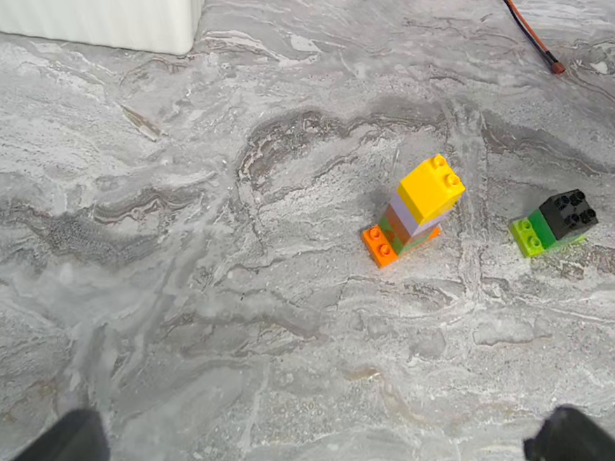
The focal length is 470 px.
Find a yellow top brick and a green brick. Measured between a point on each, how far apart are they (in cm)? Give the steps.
Yellow top brick: pixel (431, 188), depth ≈ 33.4 cm
Green brick: pixel (534, 218), depth ≈ 41.7 cm
Gap in the image plane ≈ 11.4 cm
Depth gap = 41.7 - 33.4 = 8.3 cm
Straight-line distance = √(gap in the image plane² + depth gap²) = √(11.4² + 8.3²) = 14.1 cm
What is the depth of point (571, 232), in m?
0.395
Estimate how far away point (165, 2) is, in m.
0.415
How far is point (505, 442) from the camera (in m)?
0.343
